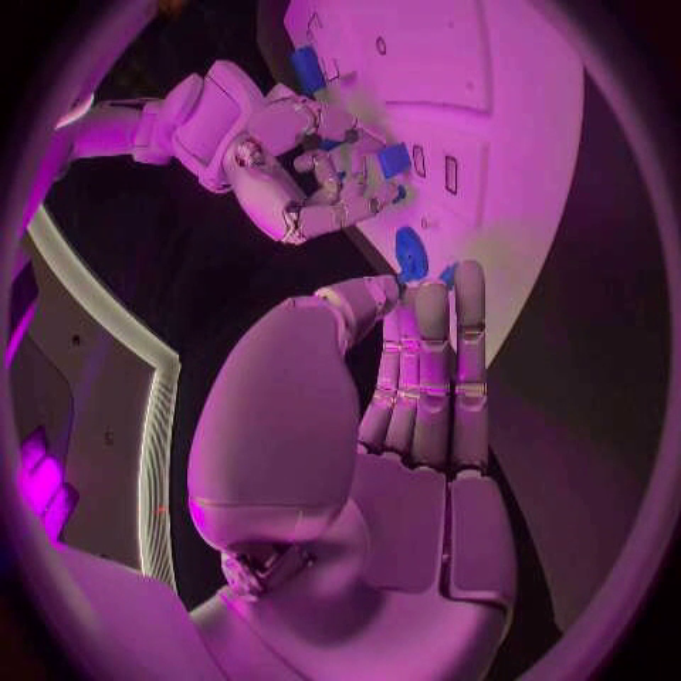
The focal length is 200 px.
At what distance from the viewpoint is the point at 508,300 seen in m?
0.119

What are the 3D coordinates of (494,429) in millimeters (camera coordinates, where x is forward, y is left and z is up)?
(221, -227, -105)

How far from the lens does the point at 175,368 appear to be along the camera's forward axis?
4.012 ft

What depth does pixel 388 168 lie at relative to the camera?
14.0 centimetres

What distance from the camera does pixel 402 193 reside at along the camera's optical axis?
183mm

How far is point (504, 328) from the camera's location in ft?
0.449

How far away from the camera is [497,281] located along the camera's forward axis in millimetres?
124

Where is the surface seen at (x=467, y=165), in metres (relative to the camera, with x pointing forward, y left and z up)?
(0.089, -0.082, 0.092)

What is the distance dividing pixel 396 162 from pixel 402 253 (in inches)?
4.29

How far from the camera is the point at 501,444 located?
0.213 m

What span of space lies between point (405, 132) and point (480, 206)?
8.4 centimetres

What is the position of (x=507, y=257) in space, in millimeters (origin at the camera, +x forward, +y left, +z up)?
(103, -120, 49)

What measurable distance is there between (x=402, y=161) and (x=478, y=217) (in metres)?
0.080

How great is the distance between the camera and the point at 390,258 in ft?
1.097

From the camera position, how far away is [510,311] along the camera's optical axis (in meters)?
0.122

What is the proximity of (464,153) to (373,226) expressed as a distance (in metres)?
0.257

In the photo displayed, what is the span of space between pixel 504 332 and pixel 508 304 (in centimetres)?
2.8
